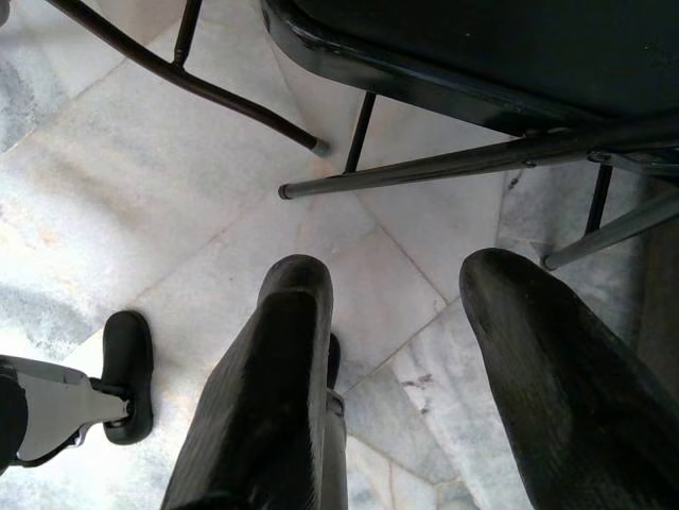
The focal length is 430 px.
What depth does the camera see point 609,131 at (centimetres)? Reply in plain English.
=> Along the camera's viewing axis, point 609,131 is 26.7 cm out.
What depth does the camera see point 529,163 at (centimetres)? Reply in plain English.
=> Along the camera's viewing axis, point 529,163 is 32.8 cm out.
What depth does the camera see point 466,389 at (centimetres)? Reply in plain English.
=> Along the camera's viewing axis, point 466,389 is 66.2 cm out.
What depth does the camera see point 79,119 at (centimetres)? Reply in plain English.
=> Along the camera's viewing axis, point 79,119 is 68.7 cm out.
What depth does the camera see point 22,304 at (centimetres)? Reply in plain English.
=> Along the camera's viewing axis, point 22,304 is 66.6 cm out.
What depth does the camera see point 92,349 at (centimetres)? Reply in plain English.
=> Along the camera's viewing axis, point 92,349 is 66.0 cm out.
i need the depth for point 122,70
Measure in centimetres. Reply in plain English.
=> Relative to the camera, point 122,70 sits at a depth of 69.4 cm.
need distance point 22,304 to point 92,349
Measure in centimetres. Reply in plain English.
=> The straight-line distance between point 22,304 and point 92,349 is 13.1 cm.
